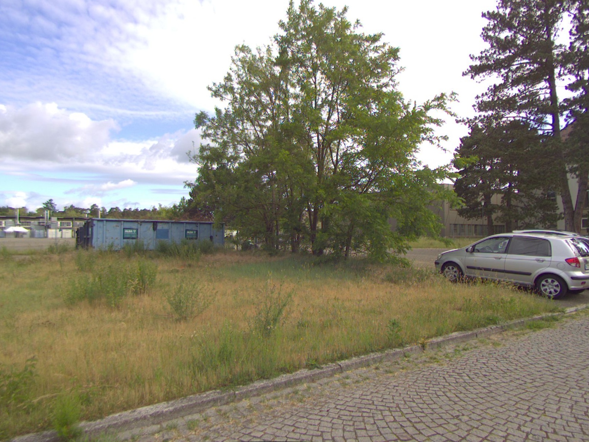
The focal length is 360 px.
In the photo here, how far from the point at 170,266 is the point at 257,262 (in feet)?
10.6

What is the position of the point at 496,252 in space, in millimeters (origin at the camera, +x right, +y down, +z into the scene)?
(5371, 812, 9962)

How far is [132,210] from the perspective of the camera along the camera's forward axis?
18281 millimetres

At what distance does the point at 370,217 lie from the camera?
11.1 meters

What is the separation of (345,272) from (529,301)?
4635 mm

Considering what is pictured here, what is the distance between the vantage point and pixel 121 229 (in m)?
16.4

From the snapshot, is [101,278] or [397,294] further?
[397,294]

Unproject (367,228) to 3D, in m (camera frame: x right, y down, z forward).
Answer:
(2.17, 0.21, 10.90)

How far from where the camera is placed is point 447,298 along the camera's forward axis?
24.7ft

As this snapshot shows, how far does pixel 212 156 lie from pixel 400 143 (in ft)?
24.9

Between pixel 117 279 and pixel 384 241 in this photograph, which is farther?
pixel 384 241

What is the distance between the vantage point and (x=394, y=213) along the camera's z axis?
14.3m

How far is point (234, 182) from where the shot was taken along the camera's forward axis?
54.5 feet

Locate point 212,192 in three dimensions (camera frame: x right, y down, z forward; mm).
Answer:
(-3328, -1093, 14444)

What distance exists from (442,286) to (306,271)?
3869mm

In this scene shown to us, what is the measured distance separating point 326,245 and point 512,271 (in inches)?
218

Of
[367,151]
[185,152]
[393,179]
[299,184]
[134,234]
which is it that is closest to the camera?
[393,179]

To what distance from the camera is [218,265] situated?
40.2 feet

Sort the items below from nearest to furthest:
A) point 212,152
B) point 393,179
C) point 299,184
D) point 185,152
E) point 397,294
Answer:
point 397,294
point 393,179
point 299,184
point 212,152
point 185,152

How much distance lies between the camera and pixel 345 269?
37.5ft

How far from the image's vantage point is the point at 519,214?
47.2m

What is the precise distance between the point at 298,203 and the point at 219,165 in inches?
155

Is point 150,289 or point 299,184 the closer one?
point 150,289
